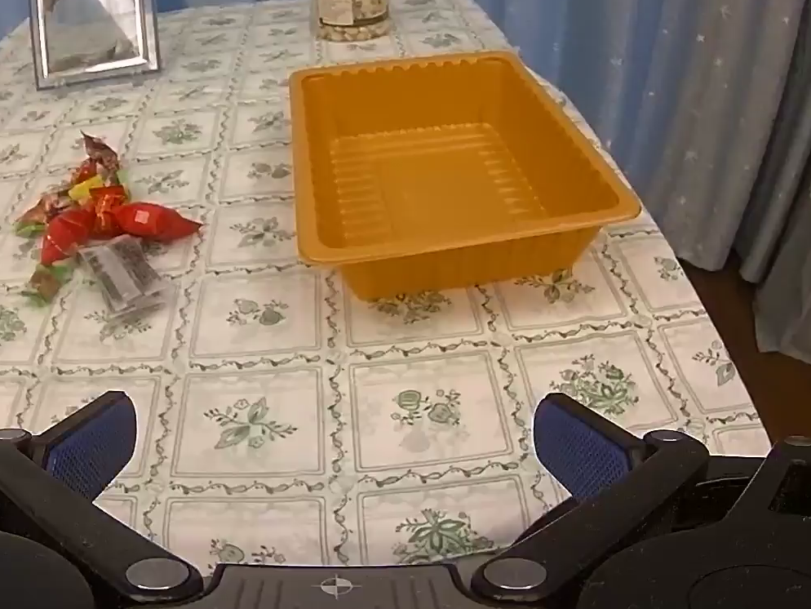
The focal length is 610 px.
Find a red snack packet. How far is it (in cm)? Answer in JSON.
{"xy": [139, 219], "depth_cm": 44.9}
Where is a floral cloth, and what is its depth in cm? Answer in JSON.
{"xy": [312, 425], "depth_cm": 33.1}
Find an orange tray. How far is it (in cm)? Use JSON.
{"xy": [448, 171], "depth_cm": 51.4}
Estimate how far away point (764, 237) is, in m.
1.237
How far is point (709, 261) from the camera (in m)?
1.372
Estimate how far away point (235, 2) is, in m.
0.937
